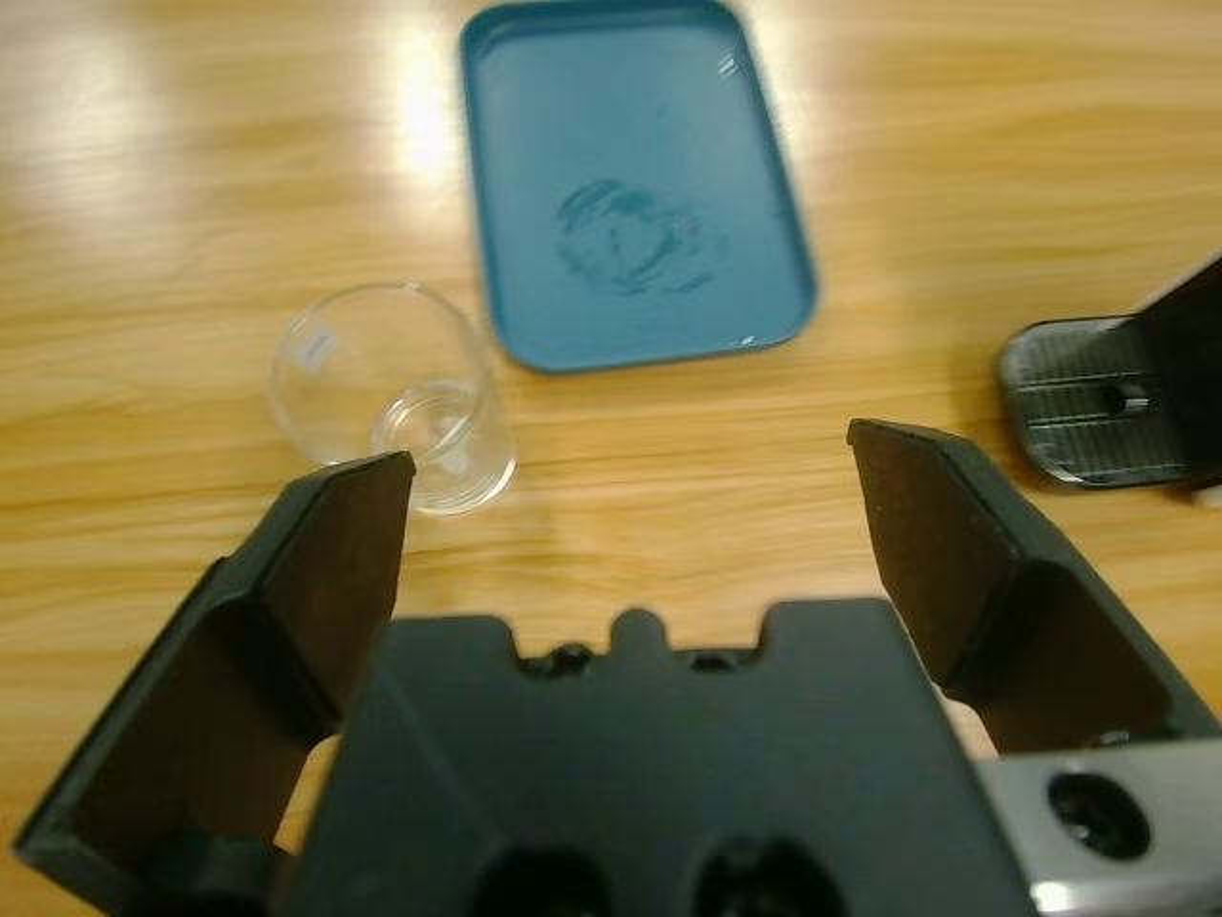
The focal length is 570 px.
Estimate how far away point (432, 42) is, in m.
0.33
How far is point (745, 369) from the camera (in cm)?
28.9
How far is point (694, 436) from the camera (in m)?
0.28
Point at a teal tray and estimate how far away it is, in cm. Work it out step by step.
Pixel: (638, 170)
Edge pixels: (474, 195), (784, 161)
Apparent size = √((784 - 474)² + (195 - 161)²) = 312 px
Physical size ≈ 17.1 cm
Distance = focal length · physical size / apparent size = 570 · 17.1 / 312 = 31.2 cm
